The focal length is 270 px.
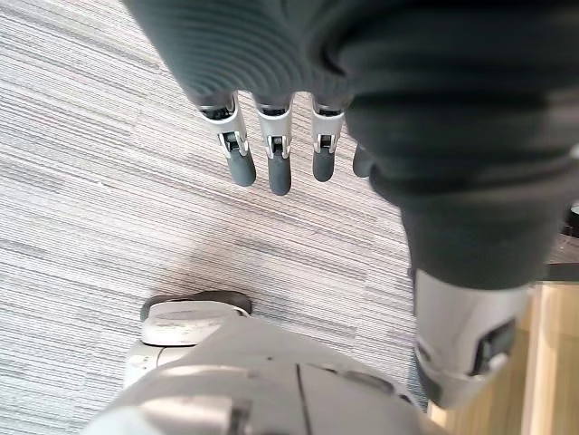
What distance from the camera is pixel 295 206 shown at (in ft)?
1.888

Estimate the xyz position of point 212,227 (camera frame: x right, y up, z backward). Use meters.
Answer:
(-0.165, -0.004, -0.527)

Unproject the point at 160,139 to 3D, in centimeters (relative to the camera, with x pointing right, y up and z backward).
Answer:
(-26.0, 16.2, -52.1)

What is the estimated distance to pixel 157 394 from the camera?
71 mm

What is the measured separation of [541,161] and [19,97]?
70.1 cm

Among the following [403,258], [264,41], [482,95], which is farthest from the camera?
[403,258]

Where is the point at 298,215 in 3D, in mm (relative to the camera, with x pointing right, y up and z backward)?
(1, 20, -575)

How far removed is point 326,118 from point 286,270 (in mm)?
444

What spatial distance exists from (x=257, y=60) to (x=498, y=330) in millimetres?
89

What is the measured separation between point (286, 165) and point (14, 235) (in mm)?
536

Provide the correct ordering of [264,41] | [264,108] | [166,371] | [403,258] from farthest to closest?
[403,258] > [264,108] > [166,371] > [264,41]

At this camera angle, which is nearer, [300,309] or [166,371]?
[166,371]

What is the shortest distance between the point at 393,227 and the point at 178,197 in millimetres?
463

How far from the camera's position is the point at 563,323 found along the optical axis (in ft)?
1.158

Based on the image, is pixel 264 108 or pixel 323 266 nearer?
pixel 264 108

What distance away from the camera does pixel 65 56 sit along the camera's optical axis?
1.619 ft

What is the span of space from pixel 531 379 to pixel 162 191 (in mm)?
641

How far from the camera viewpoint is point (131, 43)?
52.7 centimetres

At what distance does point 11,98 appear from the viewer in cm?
46.3

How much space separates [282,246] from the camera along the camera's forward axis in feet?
1.832

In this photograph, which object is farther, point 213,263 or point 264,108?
point 213,263

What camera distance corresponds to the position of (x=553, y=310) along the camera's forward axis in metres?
0.364

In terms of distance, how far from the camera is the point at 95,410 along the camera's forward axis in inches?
17.38
